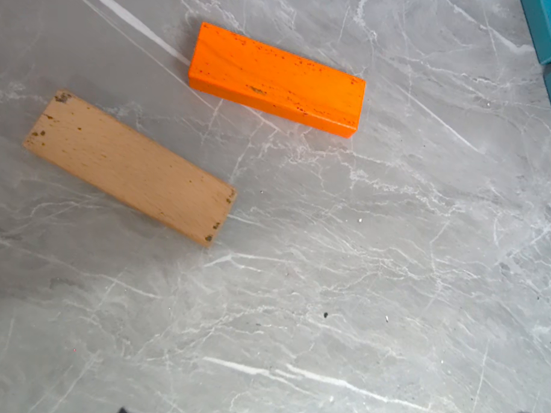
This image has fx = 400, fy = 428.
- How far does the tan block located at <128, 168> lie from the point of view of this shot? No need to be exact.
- Approx. 7 in
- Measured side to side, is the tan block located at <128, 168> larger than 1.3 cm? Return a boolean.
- True
